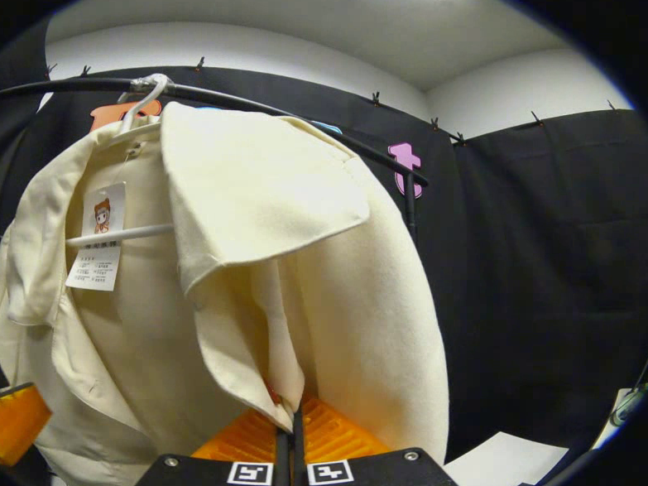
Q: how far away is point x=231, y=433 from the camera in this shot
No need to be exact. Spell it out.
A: Eight centimetres.
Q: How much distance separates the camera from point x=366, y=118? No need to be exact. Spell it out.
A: One hundred nine centimetres.
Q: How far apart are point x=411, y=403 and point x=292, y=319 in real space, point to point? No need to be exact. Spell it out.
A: Eight centimetres.
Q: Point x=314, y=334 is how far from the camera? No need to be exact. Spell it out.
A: Thirteen centimetres.
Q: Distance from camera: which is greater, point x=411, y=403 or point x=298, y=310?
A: Point x=298, y=310.
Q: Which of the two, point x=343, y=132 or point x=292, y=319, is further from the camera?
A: Point x=343, y=132.
